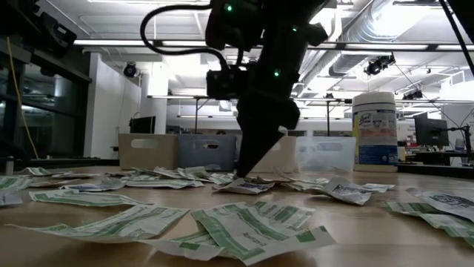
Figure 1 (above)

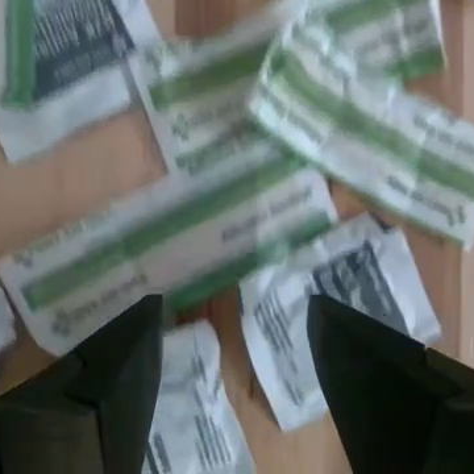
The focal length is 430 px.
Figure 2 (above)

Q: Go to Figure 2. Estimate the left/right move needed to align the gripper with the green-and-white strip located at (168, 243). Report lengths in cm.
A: 1.9 cm to the left
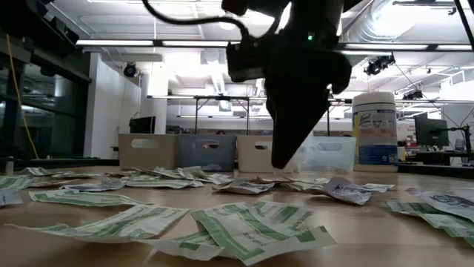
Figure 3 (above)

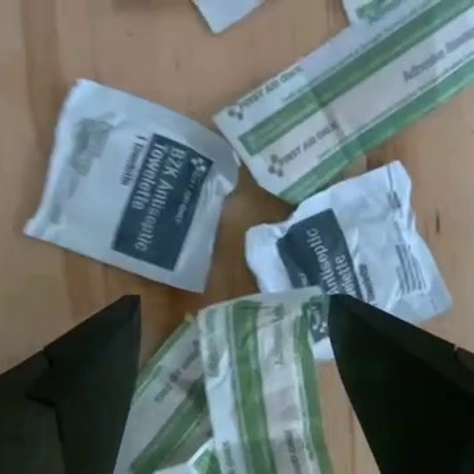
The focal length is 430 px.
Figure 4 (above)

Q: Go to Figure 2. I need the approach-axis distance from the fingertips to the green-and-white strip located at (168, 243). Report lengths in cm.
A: 1.2 cm
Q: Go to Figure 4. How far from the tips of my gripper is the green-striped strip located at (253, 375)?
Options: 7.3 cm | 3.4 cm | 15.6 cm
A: 3.4 cm
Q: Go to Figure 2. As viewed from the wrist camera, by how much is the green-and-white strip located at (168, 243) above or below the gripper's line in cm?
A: 1.3 cm up
